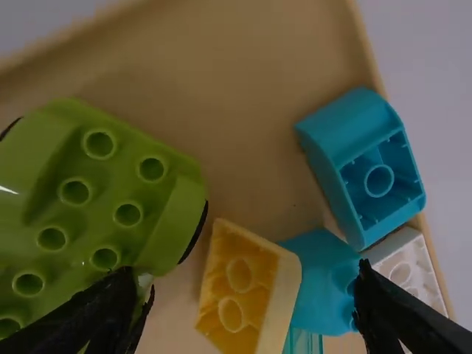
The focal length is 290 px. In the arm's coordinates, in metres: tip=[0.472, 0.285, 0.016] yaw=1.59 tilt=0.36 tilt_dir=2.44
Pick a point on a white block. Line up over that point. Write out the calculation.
White block: pixel (409, 269)
Where the gripper would land: (235, 266)
Offset right in the image ≈ 0.089 m
Offset up in the image ≈ -0.018 m
Image right, in the arm's axes = (cos(yaw), sin(yaw)) = (cos(1.59), sin(1.59)) = (-0.019, 1.000)
Image up, in the arm's axes = (-sin(yaw), cos(yaw)) = (-1.000, -0.019)
Move = offset right × image right + offset up × image up = 0.089 × (-0.019, 1.000) + (-0.018) × (-1.000, -0.019) = (0.016, 0.089) m
Target = tip + move = (0.472, 0.285) + (0.016, 0.089) = (0.488, 0.374) m
Length of the move = √(0.016² + 0.089²) = 0.090 m
Lined up before the move (within 0.02 m)? 0.090 ≥ 0.02, so no
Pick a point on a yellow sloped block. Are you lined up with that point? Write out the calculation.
Yellow sloped block: pixel (247, 283)
Where the gripper would land: (235, 266)
Offset right in the image ≈ 0.004 m
Offset up in the image ≈ -0.006 m
Image right, in the arm's axes = (cos(yaw), sin(yaw)) = (cos(1.59), sin(1.59)) = (-0.019, 1.000)
Image up, in the arm's axes = (-sin(yaw), cos(yaw)) = (-1.000, -0.019)
Move = offset right × image right + offset up × image up = 0.004 × (-0.019, 1.000) + (-0.006) × (-1.000, -0.019) = (0.006, 0.004) m
Target = tip + move = (0.472, 0.285) + (0.006, 0.004) = (0.478, 0.289) m
Length of the move = √(0.006² + 0.004²) = 0.007 m
Lined up (within 0.02 m)? 0.007 < 0.02, so yes
